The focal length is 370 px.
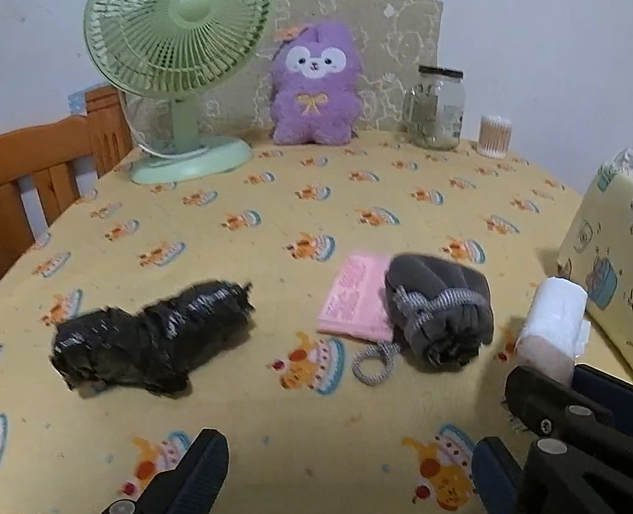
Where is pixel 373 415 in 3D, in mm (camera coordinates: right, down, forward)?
(24, 68, 148)

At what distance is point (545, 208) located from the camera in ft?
1.24

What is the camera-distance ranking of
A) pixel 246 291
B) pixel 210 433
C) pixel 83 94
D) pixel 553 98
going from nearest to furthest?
pixel 210 433, pixel 246 291, pixel 83 94, pixel 553 98

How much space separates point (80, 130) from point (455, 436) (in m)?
0.74

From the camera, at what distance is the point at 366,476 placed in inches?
4.82

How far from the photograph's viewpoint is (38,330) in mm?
202

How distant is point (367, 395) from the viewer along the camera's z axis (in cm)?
15.8

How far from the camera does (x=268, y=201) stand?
0.36m

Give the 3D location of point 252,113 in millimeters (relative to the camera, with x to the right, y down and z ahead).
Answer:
(-117, -263, 639)

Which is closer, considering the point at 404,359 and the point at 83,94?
the point at 404,359

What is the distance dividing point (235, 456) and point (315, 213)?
23.3cm

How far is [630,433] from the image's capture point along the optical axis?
0.274 feet

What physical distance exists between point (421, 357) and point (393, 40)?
61.5 centimetres

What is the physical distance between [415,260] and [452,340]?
48 mm

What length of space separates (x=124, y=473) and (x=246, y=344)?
9.1cm

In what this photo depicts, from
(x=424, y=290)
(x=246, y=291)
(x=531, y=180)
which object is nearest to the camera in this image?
(x=424, y=290)

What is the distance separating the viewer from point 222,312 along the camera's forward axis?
0.17m

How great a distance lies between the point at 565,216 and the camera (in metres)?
0.36

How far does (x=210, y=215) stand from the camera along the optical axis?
33.7 cm

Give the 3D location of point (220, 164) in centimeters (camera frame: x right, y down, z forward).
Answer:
(-12.3, -12.3, 46.3)

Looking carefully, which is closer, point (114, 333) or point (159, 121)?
point (114, 333)

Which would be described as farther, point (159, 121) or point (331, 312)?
point (159, 121)

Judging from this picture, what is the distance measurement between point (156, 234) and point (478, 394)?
28.0 cm
